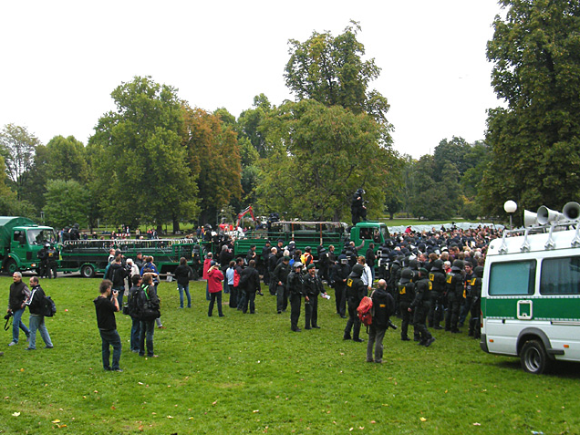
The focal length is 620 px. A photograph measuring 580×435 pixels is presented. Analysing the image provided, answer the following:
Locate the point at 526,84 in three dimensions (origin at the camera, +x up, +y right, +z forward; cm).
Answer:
(668, 1190, 3181)

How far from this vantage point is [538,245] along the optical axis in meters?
11.5

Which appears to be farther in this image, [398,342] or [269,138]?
[269,138]

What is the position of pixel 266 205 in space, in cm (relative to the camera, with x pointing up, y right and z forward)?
(72, -146, 3900)

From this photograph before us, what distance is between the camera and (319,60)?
1670 inches

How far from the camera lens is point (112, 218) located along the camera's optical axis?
190 ft

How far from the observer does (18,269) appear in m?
31.3

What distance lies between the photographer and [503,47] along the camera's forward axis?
1300 inches

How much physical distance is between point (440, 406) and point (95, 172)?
2228 inches

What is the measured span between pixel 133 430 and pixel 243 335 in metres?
7.48

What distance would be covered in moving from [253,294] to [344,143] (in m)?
16.5

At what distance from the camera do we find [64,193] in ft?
188

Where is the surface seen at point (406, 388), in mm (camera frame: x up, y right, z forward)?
(-2815, 1915, 10203)

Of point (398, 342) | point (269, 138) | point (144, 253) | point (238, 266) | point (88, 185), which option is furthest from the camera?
point (88, 185)

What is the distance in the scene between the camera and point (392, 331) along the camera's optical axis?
16650mm

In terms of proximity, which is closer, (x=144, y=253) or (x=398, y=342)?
(x=398, y=342)

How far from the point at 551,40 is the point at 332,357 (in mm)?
24842

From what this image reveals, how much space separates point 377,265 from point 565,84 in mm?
15720

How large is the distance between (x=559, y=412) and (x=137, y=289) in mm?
8254

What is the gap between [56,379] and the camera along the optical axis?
35.6 ft

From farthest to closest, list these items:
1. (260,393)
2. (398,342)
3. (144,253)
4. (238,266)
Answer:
1. (144,253)
2. (238,266)
3. (398,342)
4. (260,393)

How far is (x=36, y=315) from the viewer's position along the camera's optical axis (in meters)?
13.4

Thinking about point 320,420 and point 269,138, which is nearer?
point 320,420
